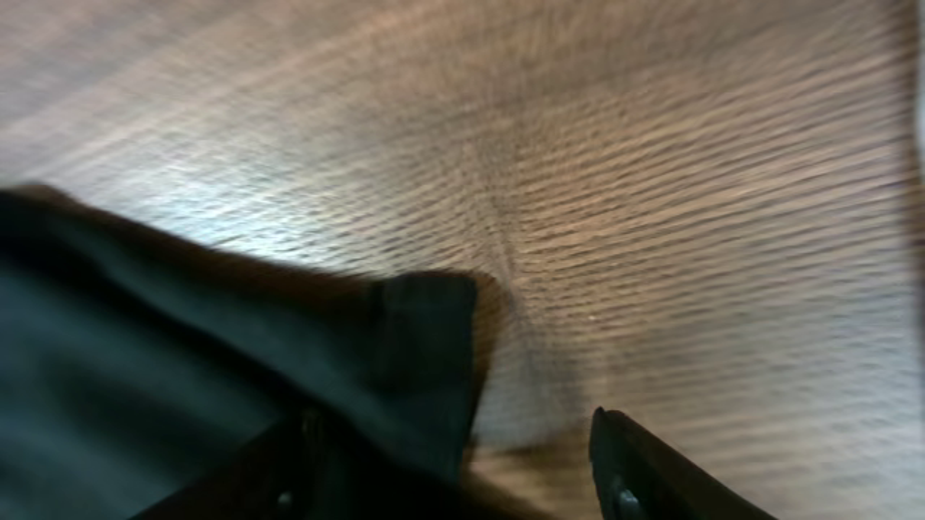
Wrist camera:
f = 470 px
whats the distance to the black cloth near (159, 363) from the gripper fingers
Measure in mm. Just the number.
92
